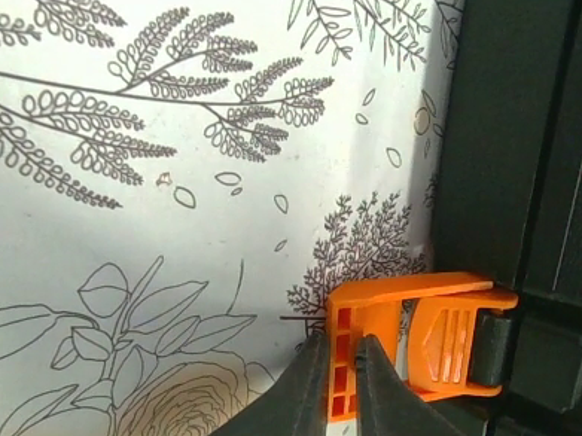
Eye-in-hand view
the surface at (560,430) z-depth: 0.148 m.
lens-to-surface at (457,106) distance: 0.157 m.
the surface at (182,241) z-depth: 0.111 m.
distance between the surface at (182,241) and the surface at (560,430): 0.115 m.
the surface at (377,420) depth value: 0.087 m.
